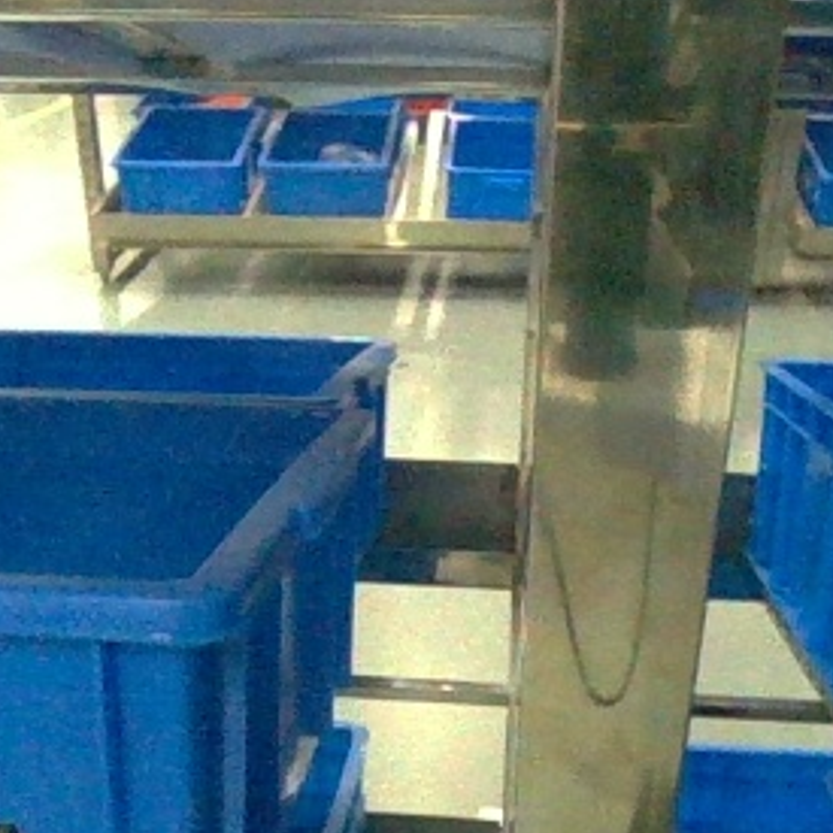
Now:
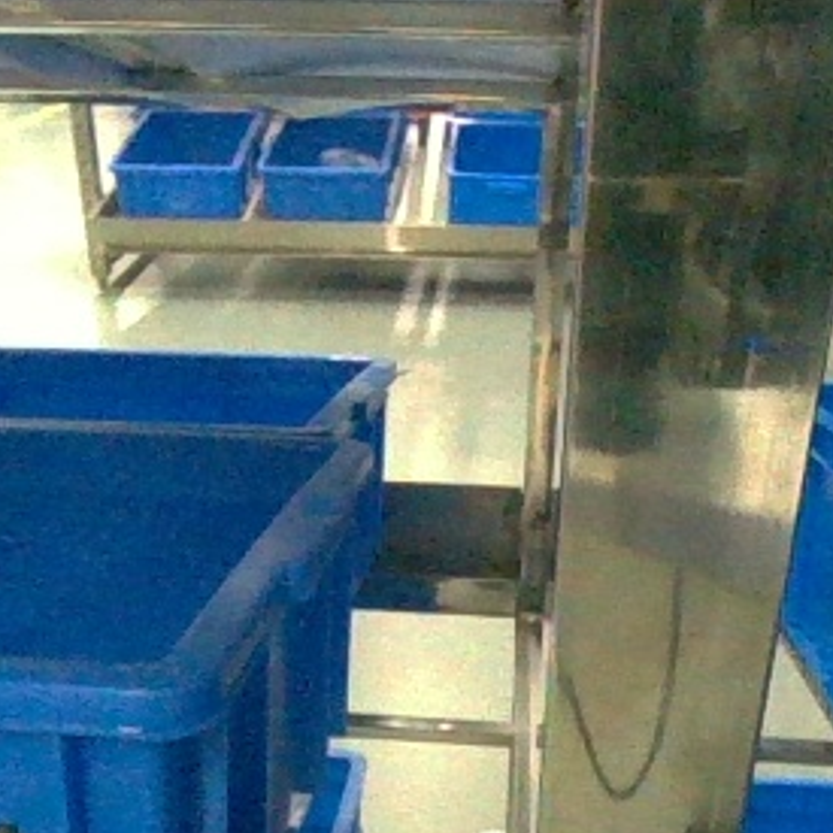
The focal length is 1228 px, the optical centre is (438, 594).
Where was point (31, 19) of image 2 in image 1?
[58, 8]
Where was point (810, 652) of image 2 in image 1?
[792, 617]
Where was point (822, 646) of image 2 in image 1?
[803, 610]
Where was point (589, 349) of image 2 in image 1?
[559, 266]
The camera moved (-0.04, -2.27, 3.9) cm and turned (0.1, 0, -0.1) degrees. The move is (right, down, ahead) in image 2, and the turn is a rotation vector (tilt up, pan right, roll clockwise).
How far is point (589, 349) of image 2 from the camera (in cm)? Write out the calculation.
Match in image 1: (559, 266)
Lens distortion: small
Corrected for the turn = (559, 266) rotated by (-0.1, 0, 0.1) degrees = (560, 269)
Disparity in y = 269 - 349 = -80 px
Pixels from centre = 269 - 594 = -325 px
Depth = (focal length × move down - pixels from centre × move ahead) / disparity = (1228 × (-2.27) - (-325) × 3.9) / (-80) = (-2787.56 - (-1267.5)) / (-80) = -1520.06 / (-80) = 19.0 cm
